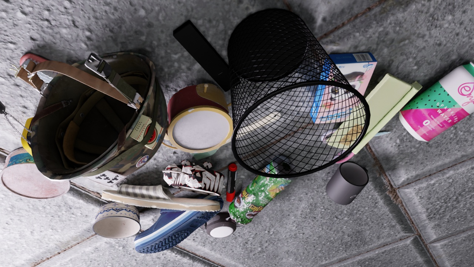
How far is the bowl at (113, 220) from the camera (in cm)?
86.8
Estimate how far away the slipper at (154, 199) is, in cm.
79.5
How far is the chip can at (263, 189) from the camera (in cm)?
85.9
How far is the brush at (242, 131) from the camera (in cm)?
73.7
